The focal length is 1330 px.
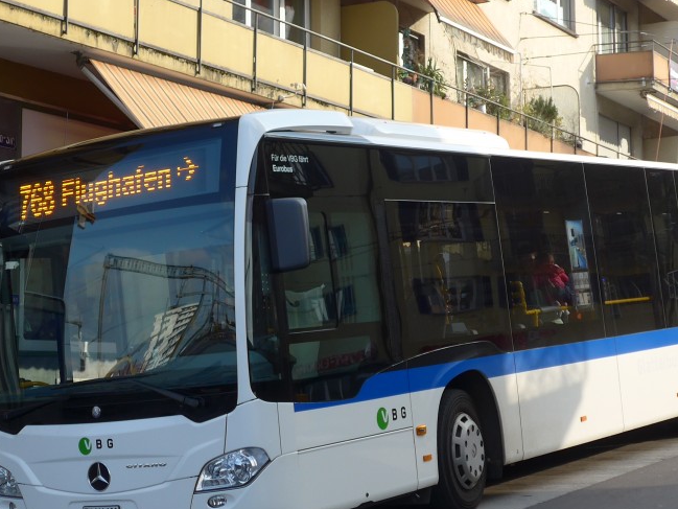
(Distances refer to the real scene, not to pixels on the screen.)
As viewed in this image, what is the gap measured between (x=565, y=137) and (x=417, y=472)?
2109 centimetres

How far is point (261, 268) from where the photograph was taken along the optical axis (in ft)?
27.7

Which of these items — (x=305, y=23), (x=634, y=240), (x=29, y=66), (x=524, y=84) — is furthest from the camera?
(x=524, y=84)

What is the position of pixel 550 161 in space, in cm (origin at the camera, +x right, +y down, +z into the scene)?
(191, -84, 1207)

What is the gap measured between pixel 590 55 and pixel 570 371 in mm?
23191

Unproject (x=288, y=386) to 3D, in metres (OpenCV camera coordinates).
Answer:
(-0.32, 0.84, 8.49)

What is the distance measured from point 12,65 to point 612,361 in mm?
8188

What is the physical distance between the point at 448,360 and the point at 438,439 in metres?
0.62

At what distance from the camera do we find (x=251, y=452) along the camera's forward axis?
8297 mm

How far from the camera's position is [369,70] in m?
21.2

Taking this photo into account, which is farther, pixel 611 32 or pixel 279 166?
pixel 611 32

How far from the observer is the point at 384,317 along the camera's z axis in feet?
30.9

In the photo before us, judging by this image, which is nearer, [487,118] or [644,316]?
[644,316]

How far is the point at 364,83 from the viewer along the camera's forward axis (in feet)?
69.4

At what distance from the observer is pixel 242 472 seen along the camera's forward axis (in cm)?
831

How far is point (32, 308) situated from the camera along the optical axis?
906 centimetres

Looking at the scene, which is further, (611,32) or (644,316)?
(611,32)

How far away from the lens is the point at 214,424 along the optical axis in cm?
834

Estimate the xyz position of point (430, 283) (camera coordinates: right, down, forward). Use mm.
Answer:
(691, 219, 10046)

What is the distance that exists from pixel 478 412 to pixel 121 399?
10.6 ft

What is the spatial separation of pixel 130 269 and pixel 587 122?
2590 centimetres

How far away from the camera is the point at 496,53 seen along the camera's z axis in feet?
95.2

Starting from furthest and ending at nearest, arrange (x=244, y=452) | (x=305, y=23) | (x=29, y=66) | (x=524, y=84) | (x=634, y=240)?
(x=524, y=84), (x=305, y=23), (x=29, y=66), (x=634, y=240), (x=244, y=452)
